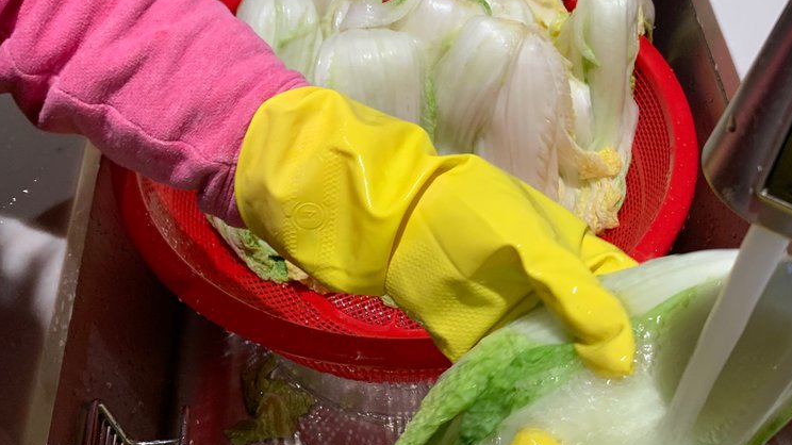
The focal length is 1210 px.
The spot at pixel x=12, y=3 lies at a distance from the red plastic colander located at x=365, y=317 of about 11.2 in.
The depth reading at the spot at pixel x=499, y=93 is 29.4 in.
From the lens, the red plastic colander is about 29.6 in away.
